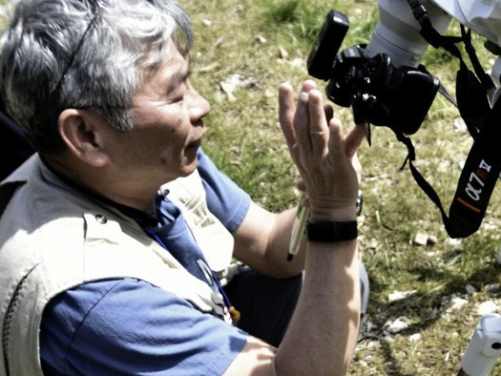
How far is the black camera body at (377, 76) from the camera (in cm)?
184.2
